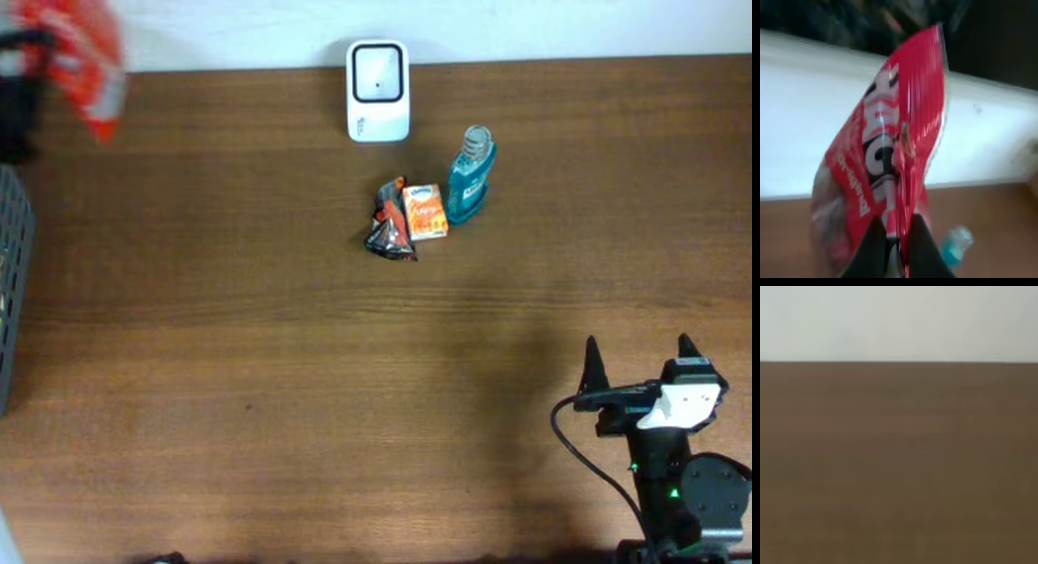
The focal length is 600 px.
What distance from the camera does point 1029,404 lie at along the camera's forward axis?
0.567 metres

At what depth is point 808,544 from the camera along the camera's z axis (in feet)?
1.240

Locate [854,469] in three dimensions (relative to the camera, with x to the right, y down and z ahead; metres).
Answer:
(-0.034, 0.034, 0.459)

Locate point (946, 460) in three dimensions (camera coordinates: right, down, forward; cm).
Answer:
(3.7, 2.8, 47.5)

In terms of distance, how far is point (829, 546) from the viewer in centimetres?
37.9

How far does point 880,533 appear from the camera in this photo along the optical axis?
1.286ft

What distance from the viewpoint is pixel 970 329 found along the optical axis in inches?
25.72

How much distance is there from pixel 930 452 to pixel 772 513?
5.60 inches

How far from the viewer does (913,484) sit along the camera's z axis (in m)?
0.444

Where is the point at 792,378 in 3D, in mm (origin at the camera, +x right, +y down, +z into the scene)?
(-109, -47, 605)

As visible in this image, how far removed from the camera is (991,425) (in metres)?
0.527

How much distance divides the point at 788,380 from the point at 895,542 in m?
0.271

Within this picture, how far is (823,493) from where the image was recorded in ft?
1.412

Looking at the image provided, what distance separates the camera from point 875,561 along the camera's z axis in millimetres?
368
